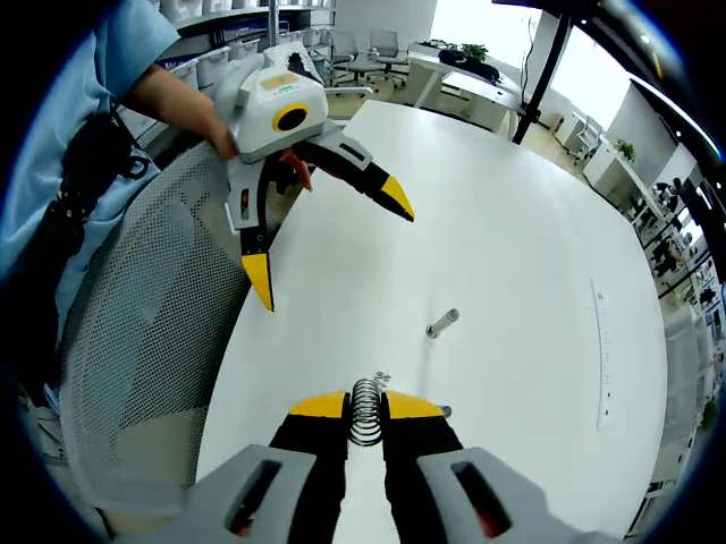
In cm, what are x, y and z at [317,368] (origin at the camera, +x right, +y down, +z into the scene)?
(-5.1, 8.9, 22.8)

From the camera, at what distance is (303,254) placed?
0.29m

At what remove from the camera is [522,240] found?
339 millimetres

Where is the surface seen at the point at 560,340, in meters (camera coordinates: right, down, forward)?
(0.288, 0.088, 0.262)

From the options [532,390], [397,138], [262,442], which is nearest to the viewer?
[262,442]

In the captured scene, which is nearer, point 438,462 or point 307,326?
point 438,462

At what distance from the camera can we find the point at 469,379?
235 mm

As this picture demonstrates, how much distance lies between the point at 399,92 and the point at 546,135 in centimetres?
262.5

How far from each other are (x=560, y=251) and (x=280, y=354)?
491 mm

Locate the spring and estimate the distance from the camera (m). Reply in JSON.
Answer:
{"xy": [365, 411], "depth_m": 0.104}

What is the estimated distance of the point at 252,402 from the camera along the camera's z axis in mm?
203

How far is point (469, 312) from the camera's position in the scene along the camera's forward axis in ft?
0.89

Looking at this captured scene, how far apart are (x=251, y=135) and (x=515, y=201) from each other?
45.6cm

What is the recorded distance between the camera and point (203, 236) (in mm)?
231

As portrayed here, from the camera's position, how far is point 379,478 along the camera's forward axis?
0.18 meters

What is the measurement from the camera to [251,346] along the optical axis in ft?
0.76

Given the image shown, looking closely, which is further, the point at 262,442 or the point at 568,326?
the point at 568,326

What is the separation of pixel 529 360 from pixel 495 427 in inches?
3.89
